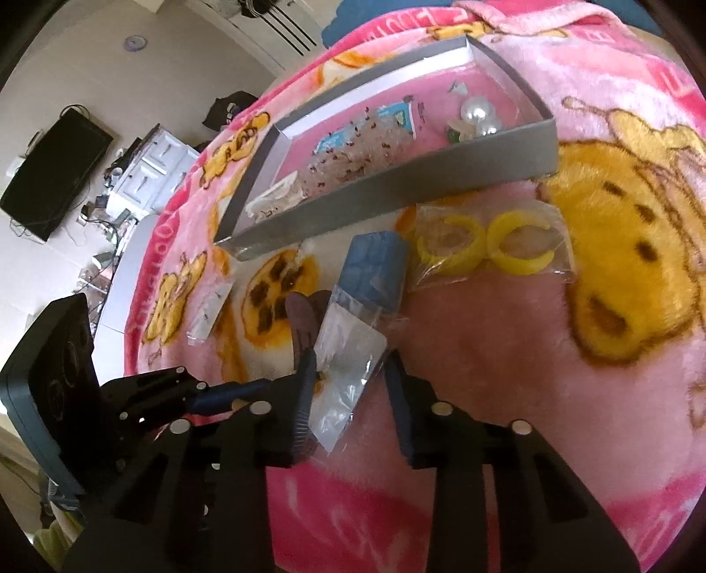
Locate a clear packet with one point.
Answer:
[349,353]

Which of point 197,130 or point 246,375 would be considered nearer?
point 246,375

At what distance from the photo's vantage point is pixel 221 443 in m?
0.061

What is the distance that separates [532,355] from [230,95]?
2527mm

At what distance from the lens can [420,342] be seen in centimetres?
12.8

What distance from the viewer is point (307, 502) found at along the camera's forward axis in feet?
0.401

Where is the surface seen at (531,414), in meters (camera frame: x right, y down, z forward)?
(0.073, 0.051, 0.083)

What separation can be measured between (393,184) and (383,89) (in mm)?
223

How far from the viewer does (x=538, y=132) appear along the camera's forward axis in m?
0.100

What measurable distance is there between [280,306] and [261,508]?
163 millimetres

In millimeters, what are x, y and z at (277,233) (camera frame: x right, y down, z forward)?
(-62, -47, 221)

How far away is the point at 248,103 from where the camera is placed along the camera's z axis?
1695 mm

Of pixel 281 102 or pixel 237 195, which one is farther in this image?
pixel 281 102

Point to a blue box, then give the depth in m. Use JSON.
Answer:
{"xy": [380, 269], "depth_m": 0.131}

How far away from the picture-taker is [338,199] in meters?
0.176

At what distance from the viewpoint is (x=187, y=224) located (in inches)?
19.04

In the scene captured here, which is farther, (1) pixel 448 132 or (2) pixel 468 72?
(2) pixel 468 72

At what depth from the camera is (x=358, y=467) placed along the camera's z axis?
11.6 cm

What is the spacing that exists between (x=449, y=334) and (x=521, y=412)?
51mm
